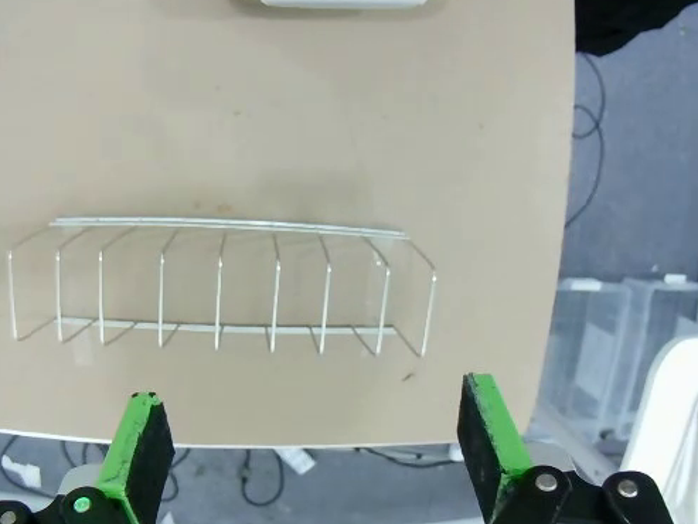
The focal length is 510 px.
**Question:** In this image, is the spot at pixel [483, 152] over 19 centimeters away from the camera?
**Answer:** Yes

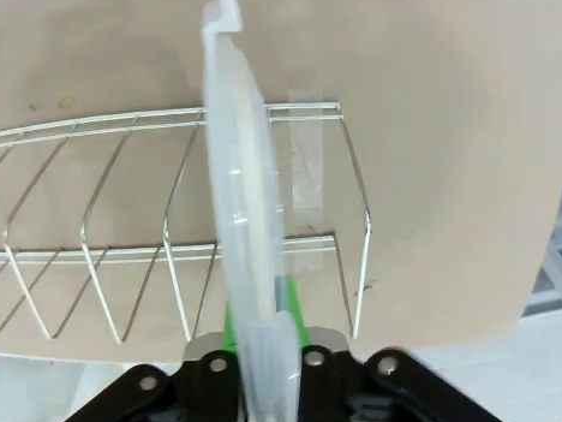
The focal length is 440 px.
**Question:** In this image, is the spot at pixel [320, 59] over 40 centimeters away from the camera?
**Answer:** No

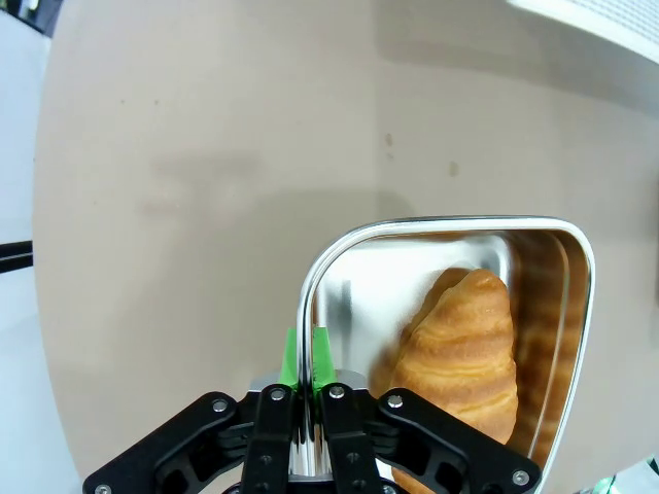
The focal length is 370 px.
**Question:** In this image, is the spot at pixel [120, 424] over 69 centimeters away from the camera?
**Answer:** No

